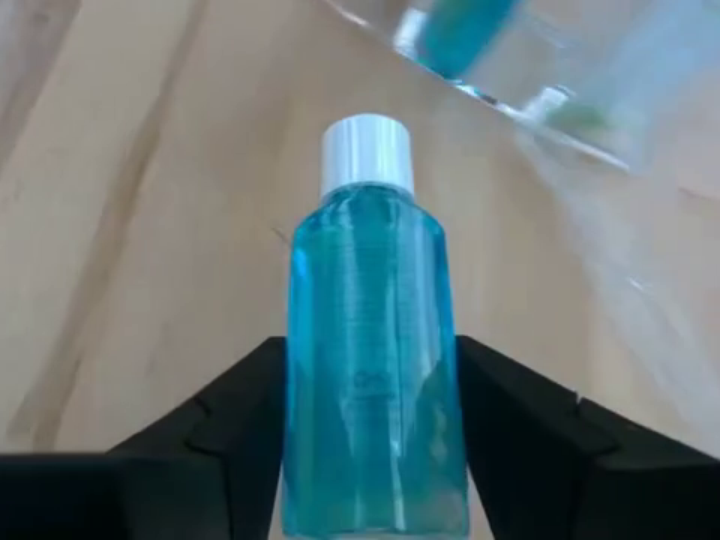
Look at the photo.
the surface at (672, 78)/the surface at (207, 180) farther from lens	surface at (672, 78)
camera distance the surface at (243, 252) minus the surface at (251, 401) (millimeters)	100
the surface at (677, 375) vs the surface at (114, 315) nearer	surface at (114, 315)
the surface at (144, 324) camera depth (millimeters)	155
